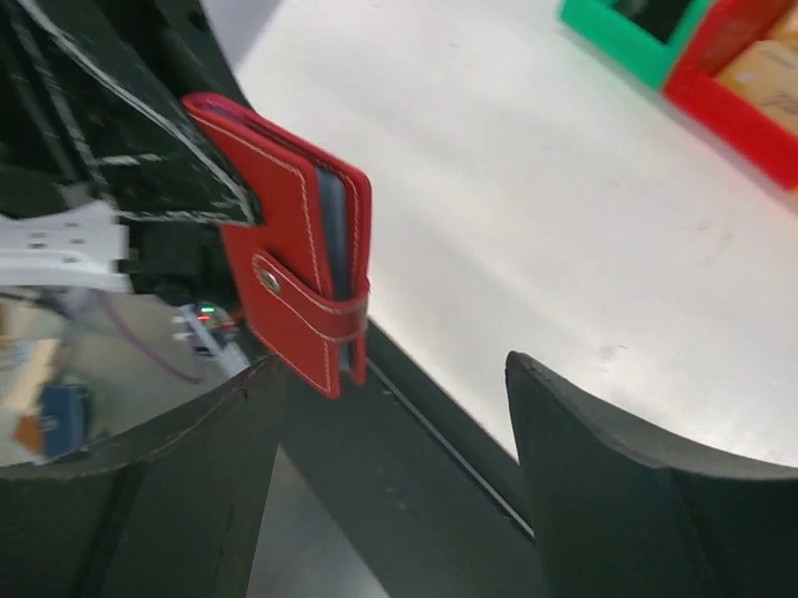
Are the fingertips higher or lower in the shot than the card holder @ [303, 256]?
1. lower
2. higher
1.
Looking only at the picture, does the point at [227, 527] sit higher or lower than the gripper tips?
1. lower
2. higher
1.
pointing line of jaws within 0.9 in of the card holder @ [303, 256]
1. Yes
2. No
2.
